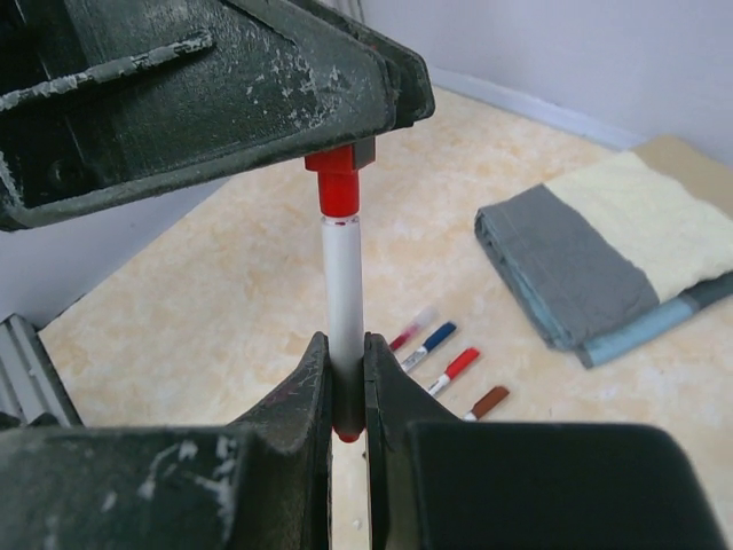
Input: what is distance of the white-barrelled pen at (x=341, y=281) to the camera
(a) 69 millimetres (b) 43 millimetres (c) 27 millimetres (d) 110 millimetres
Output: d
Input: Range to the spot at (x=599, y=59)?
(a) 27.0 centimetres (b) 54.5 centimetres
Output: b
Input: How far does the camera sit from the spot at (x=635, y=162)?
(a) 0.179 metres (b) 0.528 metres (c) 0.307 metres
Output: b
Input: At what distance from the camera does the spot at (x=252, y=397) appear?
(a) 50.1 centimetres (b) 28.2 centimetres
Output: a
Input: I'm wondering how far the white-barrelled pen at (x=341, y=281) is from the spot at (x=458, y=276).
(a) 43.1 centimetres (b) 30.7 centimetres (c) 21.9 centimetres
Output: a
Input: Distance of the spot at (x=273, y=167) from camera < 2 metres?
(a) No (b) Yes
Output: b
